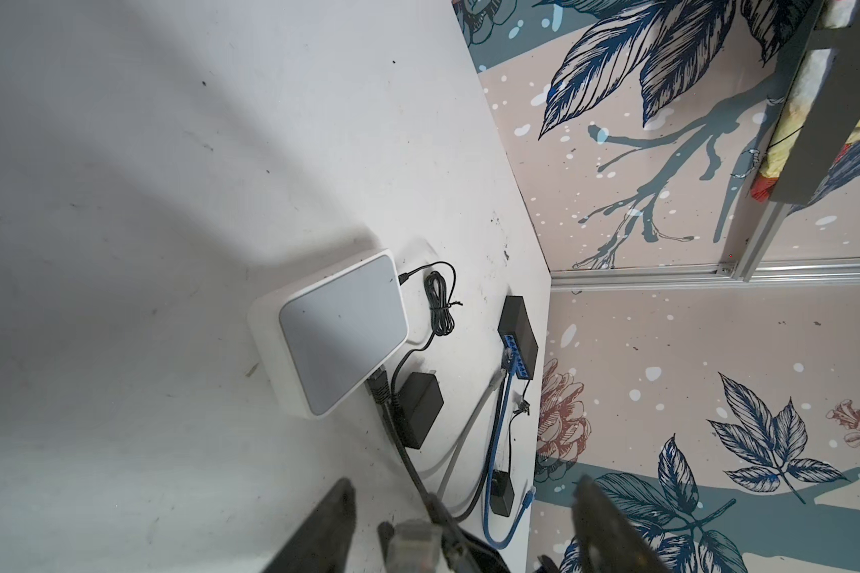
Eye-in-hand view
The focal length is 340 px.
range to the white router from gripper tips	0.134 m
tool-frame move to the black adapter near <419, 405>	0.033 m left; 0.114 m down; 0.152 m forward
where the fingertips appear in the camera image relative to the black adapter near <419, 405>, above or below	below
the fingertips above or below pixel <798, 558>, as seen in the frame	above
